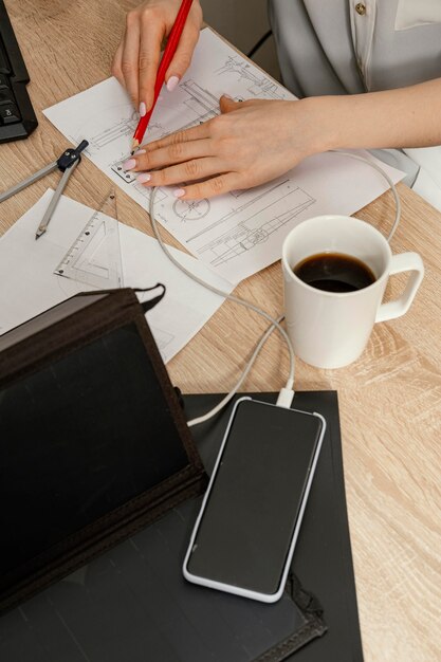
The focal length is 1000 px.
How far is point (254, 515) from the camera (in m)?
0.700
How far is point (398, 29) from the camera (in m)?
1.004
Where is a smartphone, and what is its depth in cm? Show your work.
Position in the image: (255, 500)
Edges: (227, 591), (282, 407)
Apparent size = √((282 − 227)² + (591 − 407)²) = 192 px
Actual size ≈ 13.5 cm
Depth = focal length × actual size / apparent size = 1000 × 13.5 / 192 = 70.3 cm
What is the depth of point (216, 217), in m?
0.899
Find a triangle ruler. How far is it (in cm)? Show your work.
Position in the image: (96, 250)
Edges: (87, 283), (113, 189)
Apparent size = √((113 − 87)² + (283 − 189)²) = 98 px
Actual size ≈ 8.5 cm
Depth = focal length × actual size / apparent size = 1000 × 8.5 / 98 = 86.7 cm
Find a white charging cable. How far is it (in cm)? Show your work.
Position in the image: (274, 324)
Edges: (189, 425), (350, 152)
Apparent size = √((350 − 189)² + (425 − 152)²) = 317 px
Actual size ≈ 24.0 cm
Depth = focal length × actual size / apparent size = 1000 × 24.0 / 317 = 75.7 cm
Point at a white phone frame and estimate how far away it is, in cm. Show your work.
Position in the image: (296, 529)
Edges: (228, 592), (292, 410)
Apparent size = √((292 − 228)² + (592 − 410)²) = 193 px
Actual size ≈ 13.0 cm
Depth = focal length × actual size / apparent size = 1000 × 13.0 / 193 = 67.4 cm
